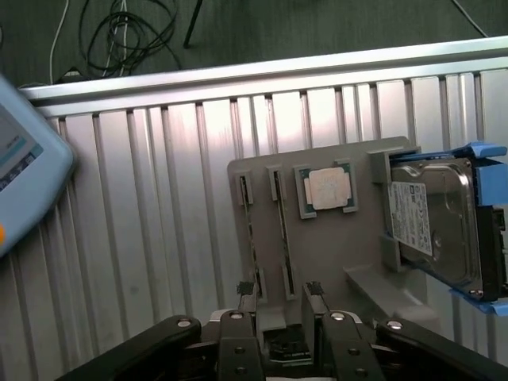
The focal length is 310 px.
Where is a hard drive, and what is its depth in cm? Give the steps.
Location: (448, 236)
Opposite edges: (441, 158), (454, 288)
Size in the image = √((454 − 441)² + (288 − 158)²) = 131 px
Real size ≈ 10.1 cm
Depth = focal length × real size ÷ size in the image = 310 × 10.1 ÷ 131 = 23.9 cm
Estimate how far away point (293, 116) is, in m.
0.36
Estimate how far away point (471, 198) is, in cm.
20.8
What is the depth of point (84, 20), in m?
1.15
